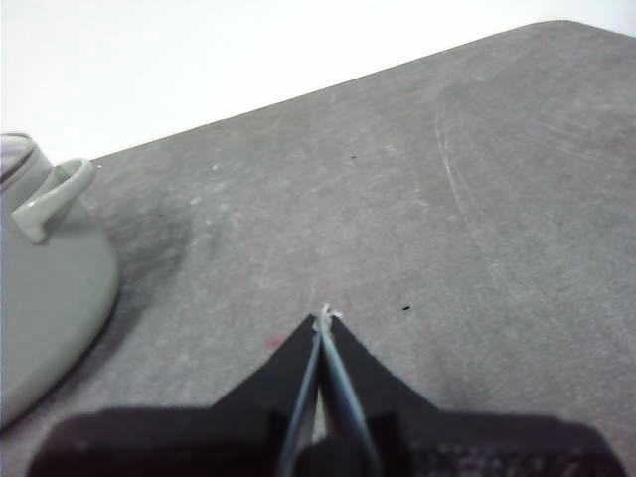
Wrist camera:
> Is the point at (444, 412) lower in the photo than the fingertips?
Yes.
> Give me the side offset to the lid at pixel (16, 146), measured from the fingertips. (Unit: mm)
219 millimetres to the left, approximately.
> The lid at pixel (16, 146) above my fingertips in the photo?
Yes.
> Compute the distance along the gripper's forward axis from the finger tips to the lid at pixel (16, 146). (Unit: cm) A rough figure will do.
21 centimetres more.
